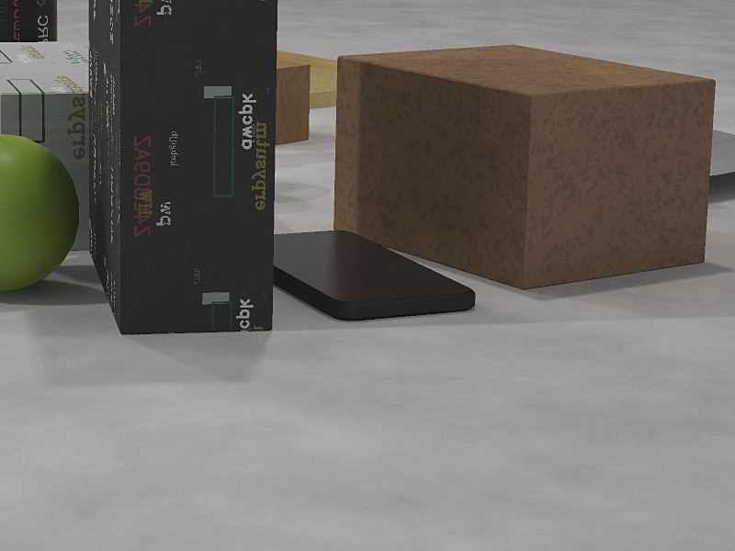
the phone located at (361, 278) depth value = 0.934 metres
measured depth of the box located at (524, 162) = 0.945 metres
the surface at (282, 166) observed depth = 1.249 metres
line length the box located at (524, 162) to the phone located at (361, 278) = 0.090 metres
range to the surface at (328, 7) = 2.143 metres
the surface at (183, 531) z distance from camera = 0.638 metres
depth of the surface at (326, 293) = 0.906 metres
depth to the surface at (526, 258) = 0.953 metres
